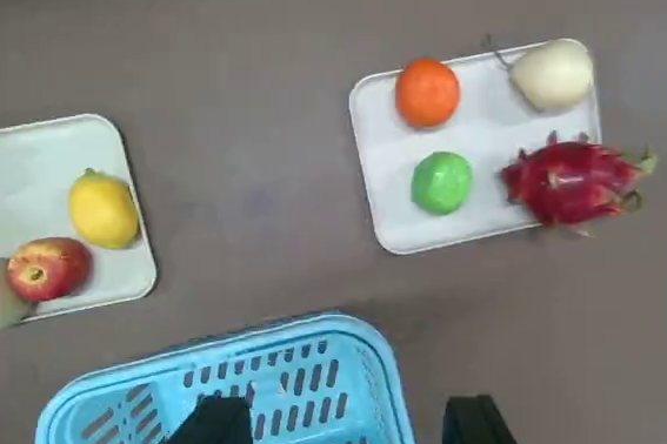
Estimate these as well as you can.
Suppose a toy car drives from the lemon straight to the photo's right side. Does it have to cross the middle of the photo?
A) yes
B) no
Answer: A
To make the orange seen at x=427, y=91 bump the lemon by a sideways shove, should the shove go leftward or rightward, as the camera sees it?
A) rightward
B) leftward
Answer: B
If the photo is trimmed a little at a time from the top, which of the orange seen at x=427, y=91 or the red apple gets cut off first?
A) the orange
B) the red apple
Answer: A
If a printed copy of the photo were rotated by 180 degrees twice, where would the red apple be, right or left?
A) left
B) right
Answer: A
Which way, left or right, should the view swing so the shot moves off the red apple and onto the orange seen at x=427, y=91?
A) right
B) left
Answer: A
